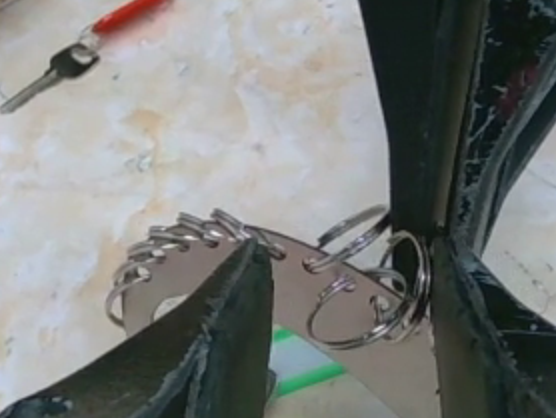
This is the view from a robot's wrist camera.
Of the point at <85, 147> and the point at <147, 259>, the more distant from the viewpoint is the point at <85, 147>.
The distance separating the point at <85, 147> and the point at <277, 145> is roughly 8.8 centimetres.
The estimated distance from the point at <539, 167> to the point at <117, 7> is 24.0 centimetres.
